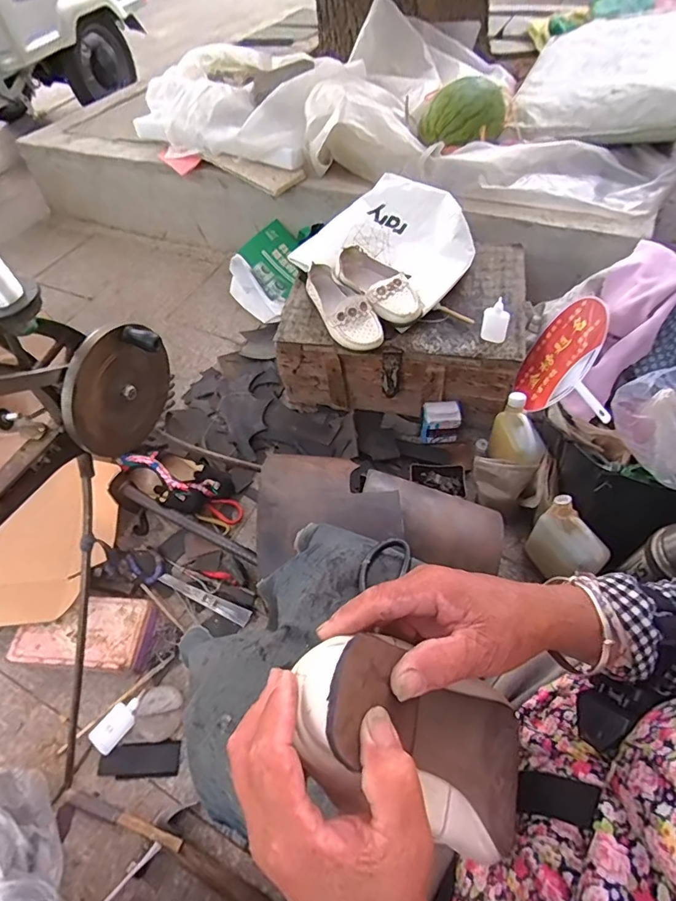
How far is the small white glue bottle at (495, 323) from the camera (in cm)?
82.8
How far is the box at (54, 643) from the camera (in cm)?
83.5
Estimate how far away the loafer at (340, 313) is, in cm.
91.1
